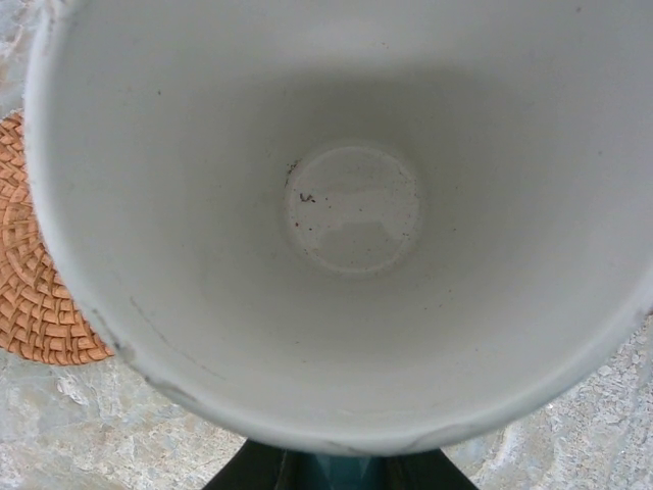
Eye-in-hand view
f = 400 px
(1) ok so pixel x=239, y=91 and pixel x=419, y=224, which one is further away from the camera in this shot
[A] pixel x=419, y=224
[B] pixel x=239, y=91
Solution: [A]
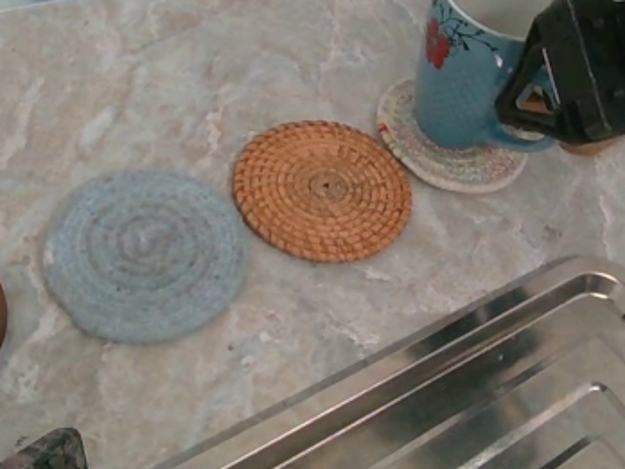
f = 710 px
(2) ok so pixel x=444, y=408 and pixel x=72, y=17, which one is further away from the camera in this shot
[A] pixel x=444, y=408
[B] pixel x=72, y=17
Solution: [B]
